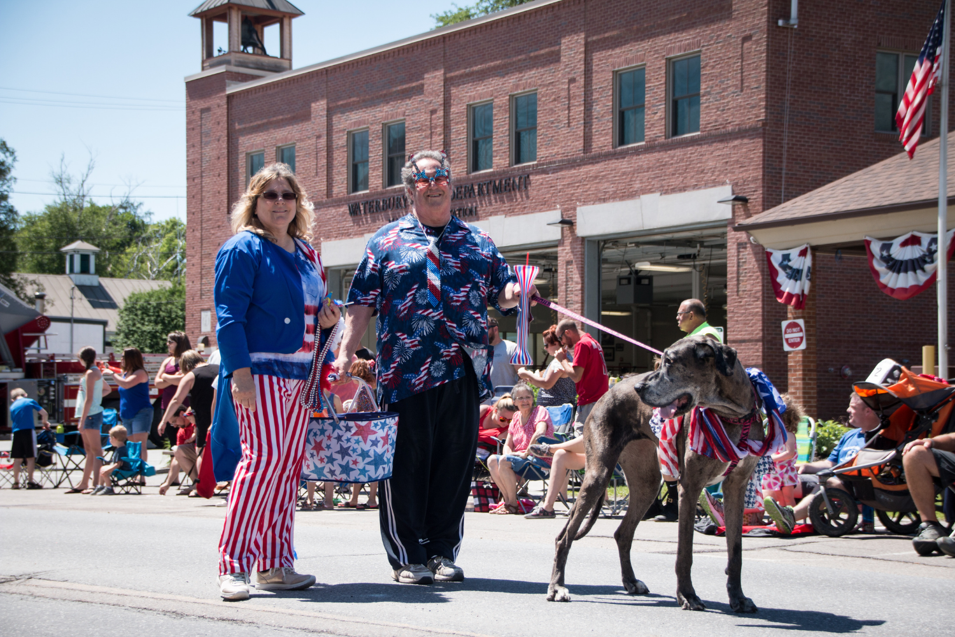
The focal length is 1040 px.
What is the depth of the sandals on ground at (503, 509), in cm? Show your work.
Opposite edges: (489, 511), (518, 510)
Actual size ≈ 32.2 cm
Size in pixels = √((518 - 489)² + (511 - 510)²) = 29 px
Depth = focal length × actual size / size in pixels = 1040 × 32.2 / 29 = 1154.8 cm
